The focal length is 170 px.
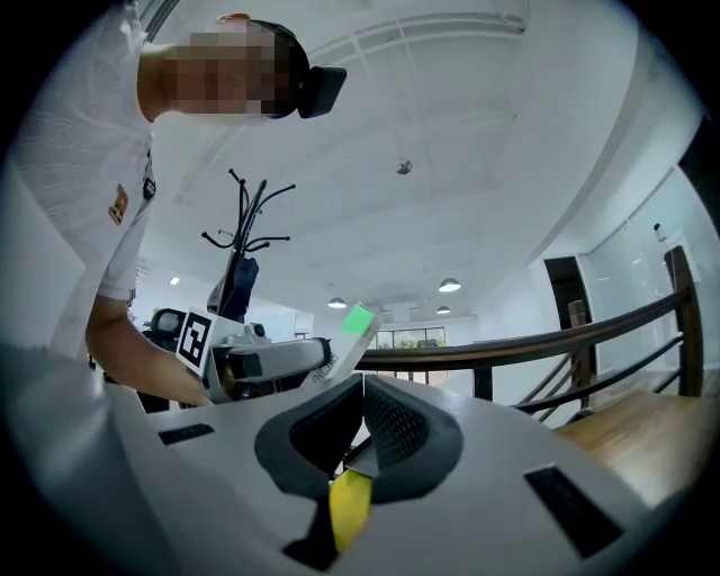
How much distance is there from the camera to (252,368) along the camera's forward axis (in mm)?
154

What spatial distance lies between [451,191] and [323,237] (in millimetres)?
3137

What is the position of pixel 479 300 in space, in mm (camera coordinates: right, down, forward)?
(4484, 449, 5668)

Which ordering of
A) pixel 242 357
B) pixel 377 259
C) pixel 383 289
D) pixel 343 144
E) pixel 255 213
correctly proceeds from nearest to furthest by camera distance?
pixel 242 357, pixel 255 213, pixel 343 144, pixel 377 259, pixel 383 289

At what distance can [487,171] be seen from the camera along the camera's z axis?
2415 mm

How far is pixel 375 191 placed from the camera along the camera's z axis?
9.917 ft

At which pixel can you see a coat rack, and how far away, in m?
[248, 222], 0.645 m

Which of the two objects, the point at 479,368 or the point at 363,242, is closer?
the point at 479,368

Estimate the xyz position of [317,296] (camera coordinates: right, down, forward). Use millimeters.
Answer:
(-1751, 294, 6641)

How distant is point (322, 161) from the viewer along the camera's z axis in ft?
7.982

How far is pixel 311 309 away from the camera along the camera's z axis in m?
7.348

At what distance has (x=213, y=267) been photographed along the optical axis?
4.499 m

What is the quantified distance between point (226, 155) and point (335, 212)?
235.1 centimetres

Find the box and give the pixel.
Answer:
(352,329)

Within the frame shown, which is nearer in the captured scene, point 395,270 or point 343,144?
point 343,144

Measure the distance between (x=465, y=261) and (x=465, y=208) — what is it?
2101mm

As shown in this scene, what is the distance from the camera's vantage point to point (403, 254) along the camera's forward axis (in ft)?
15.613

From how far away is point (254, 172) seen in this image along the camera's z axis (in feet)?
7.884

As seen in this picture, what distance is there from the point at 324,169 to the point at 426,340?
7.013 m
